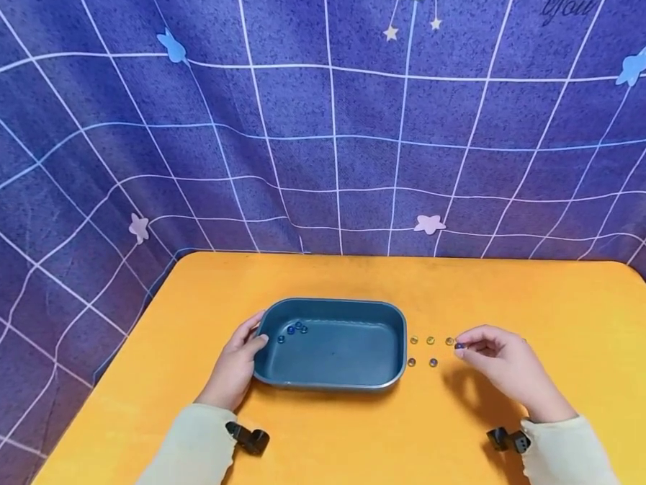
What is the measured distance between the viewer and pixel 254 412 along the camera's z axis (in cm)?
54.4

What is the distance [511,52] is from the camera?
0.39m

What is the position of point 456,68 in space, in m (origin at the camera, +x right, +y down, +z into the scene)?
(0.168, -0.244, 0.412)

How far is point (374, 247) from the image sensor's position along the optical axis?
2.414 feet

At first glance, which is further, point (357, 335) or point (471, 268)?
point (471, 268)

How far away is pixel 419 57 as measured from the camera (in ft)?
1.34

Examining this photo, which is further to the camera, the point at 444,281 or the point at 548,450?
the point at 444,281

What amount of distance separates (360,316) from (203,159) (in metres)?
0.41

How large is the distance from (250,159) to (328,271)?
0.988ft

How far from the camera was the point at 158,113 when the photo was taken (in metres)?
0.57

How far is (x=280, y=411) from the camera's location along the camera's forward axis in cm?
53.9

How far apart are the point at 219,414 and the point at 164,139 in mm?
474

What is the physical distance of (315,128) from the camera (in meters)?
0.53

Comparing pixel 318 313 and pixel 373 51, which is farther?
pixel 318 313

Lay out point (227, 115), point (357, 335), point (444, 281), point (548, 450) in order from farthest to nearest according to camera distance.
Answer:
point (444, 281) → point (357, 335) → point (227, 115) → point (548, 450)

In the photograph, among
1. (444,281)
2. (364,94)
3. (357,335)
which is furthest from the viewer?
(444,281)

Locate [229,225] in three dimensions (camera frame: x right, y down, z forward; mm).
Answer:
(-194, -41, 757)

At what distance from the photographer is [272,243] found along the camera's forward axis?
0.77 metres

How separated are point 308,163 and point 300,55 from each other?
0.567ft

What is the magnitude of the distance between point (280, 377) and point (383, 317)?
20.5 centimetres

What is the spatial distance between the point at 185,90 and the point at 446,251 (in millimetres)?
576

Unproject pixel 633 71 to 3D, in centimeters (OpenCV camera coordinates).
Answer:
(41.1, -25.2, 40.3)

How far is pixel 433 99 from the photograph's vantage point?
1.473 feet
